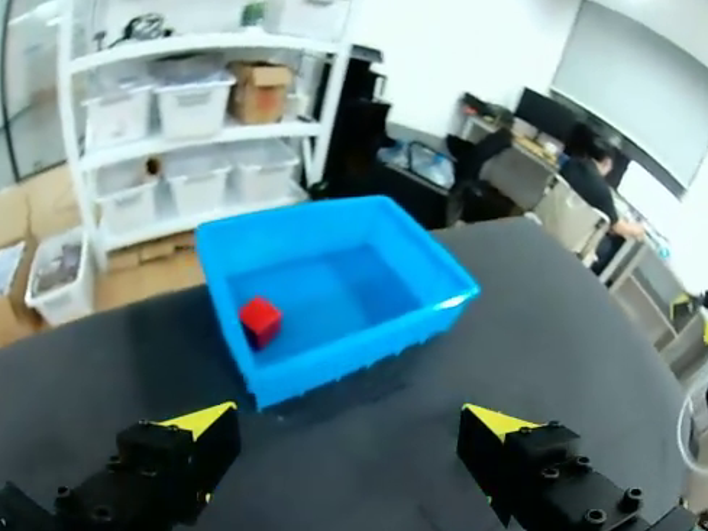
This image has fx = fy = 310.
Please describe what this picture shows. The picture shows a blue bin holding a red cube on a dark table, with two yellow-tipped gripper fingers in the foreground and shelves and a seated person in the background.
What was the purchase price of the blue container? The price of the blue container cannot be determined from the photo.
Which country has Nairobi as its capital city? Nairobi is the capital city of Kenya.
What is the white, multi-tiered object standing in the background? A shelving unit.
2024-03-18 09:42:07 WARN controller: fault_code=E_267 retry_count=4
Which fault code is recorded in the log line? The recorded fault code is E_267.
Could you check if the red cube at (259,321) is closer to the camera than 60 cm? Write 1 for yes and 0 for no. 1
